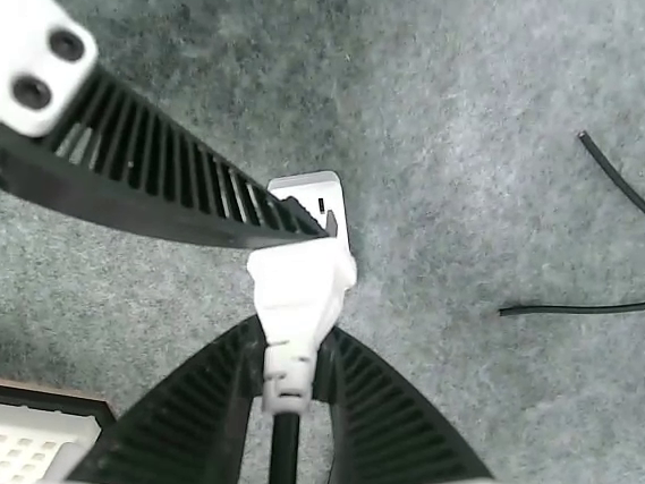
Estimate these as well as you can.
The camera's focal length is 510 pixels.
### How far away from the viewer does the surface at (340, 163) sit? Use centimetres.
About 21.4 cm

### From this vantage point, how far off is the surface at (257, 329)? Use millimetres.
About 122 mm

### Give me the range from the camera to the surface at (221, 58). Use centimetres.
About 19.7 cm

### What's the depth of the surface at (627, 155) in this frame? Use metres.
About 0.221 m

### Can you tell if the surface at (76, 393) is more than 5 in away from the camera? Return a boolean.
True

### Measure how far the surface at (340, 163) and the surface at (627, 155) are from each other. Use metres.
About 0.124 m

